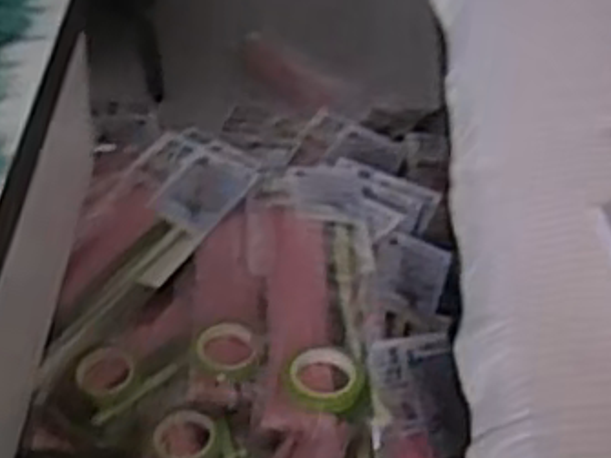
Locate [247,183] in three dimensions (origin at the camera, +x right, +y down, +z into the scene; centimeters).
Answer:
(-5.7, -4.4, 106.2)

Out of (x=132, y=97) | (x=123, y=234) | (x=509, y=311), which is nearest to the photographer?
(x=509, y=311)

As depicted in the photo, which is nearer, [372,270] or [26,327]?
[26,327]

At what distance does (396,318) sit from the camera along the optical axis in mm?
1020

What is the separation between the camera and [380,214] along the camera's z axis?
1.099m

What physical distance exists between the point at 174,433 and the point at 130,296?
0.142m

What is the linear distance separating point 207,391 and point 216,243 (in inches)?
6.84

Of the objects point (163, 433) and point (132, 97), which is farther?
point (132, 97)

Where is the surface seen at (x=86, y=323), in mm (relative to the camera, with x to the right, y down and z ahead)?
(-193, 84, 945)

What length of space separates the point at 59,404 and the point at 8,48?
12.52 inches

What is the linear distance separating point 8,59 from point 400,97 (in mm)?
1078

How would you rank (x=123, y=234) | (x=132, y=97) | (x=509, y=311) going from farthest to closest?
(x=132, y=97) > (x=123, y=234) > (x=509, y=311)

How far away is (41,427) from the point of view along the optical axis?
0.896 m

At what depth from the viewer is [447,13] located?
1.280m

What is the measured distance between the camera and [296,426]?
81.9cm

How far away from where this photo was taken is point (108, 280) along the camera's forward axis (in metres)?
0.974

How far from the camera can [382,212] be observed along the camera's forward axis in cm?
110.1

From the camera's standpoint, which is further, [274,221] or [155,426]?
[274,221]

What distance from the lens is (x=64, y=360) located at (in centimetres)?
92.0

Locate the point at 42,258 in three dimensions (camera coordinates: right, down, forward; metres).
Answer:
(-0.227, 0.024, 0.921)

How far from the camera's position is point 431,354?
3.130 feet

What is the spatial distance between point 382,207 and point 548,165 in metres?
0.188

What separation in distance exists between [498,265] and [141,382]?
30.6cm
